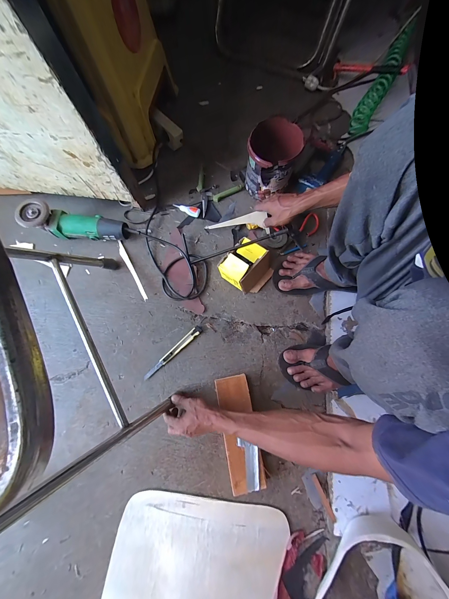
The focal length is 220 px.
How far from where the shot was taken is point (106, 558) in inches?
18.66

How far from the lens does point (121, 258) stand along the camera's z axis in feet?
2.135

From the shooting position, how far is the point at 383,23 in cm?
89.9

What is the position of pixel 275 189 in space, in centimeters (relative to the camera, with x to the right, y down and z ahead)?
(14.6, -31.7, 64.7)

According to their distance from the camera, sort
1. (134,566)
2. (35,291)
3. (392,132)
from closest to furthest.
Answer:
1. (392,132)
2. (134,566)
3. (35,291)

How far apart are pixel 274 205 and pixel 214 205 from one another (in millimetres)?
216

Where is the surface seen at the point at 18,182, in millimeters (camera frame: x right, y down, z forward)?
(-557, -316, 609)

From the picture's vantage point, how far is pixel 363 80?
2.643 ft

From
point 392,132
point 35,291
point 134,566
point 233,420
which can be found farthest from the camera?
point 35,291

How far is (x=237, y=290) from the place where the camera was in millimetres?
629

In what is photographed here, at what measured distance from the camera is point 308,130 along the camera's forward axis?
2.591 feet

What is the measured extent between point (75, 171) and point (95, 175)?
4.4 cm

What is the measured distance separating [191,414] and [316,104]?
107.2 centimetres

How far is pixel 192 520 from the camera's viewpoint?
1.616 ft

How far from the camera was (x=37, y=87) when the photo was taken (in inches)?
14.14

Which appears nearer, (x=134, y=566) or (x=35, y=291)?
(x=134, y=566)

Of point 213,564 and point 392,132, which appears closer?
point 392,132

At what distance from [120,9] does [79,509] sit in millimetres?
1118

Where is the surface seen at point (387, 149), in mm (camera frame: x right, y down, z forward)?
(167, -154, 231)

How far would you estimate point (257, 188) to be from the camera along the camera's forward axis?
650 millimetres

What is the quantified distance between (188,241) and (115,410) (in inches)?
18.14

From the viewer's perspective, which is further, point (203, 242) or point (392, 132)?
point (203, 242)

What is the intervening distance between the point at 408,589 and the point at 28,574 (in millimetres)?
782
